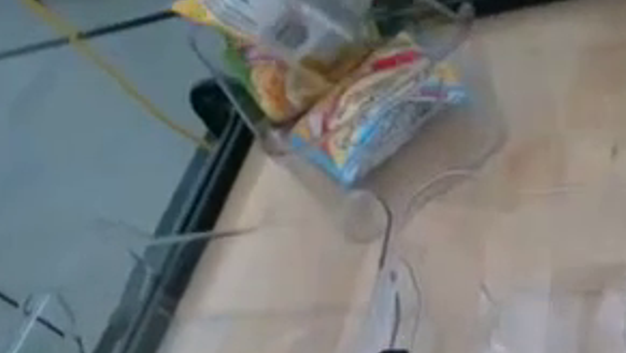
**Please tell me the depth of the point at column 242, row 216 as seen from the camera. Give it in inches. A rough figure will do. Answer in JSON.**
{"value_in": 24}

**distance camera the noodle packet at column 373, row 100
Give it in inches. A rough figure will do. Answer in JSON.**
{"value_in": 20}

**Which is the far one, the point at column 18, row 274 or the point at column 248, row 270? Answer in JSON.**
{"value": "point at column 18, row 274"}

**Which one's nearer, the point at column 166, row 171 or the point at column 183, row 74? Answer in JSON.**
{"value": "point at column 166, row 171"}

**What distance is there between the noodle packet at column 373, row 100 and the point at column 183, row 74? Give it in inches. A rough figure will do. Answer in JSON.**
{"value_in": 95}

